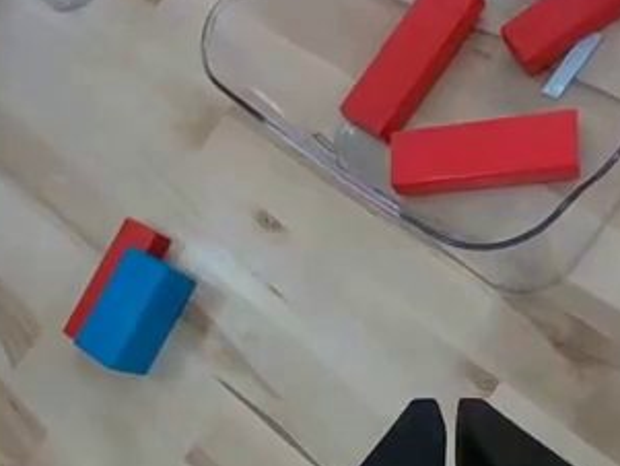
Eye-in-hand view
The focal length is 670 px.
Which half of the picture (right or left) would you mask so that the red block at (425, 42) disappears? right
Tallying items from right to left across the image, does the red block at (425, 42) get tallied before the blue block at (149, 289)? yes
